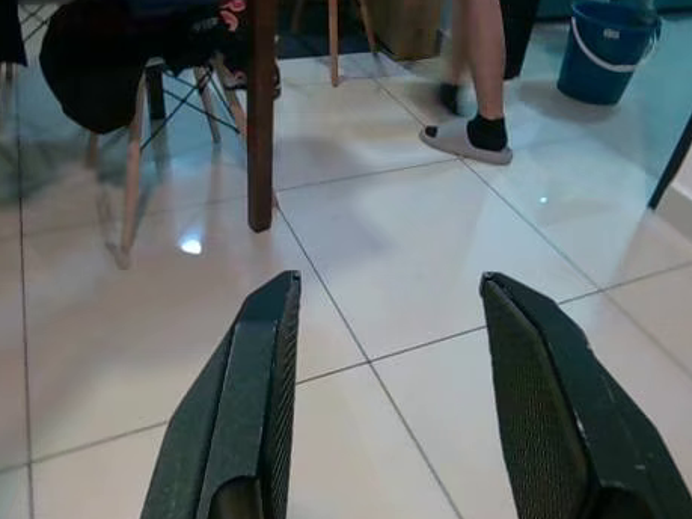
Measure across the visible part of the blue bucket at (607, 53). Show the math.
Physical span ≈ 22.0 cm
Endpoints: (566, 44), (641, 61)
Span in the image = sqrt((641 - 566)^2 + (61 - 44)^2) = 77 px
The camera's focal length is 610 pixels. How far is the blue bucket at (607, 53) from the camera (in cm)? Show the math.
Depth = focal length * physical span / span in the image = 610 * 22.0 / 77 = 174.3 cm
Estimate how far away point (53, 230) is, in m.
1.197
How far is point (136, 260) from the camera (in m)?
1.158
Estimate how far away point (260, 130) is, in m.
1.122
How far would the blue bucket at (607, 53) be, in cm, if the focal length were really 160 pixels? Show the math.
Depth = focal length * physical span / span in the image = 160 * 22.0 / 77 = 45.7 cm
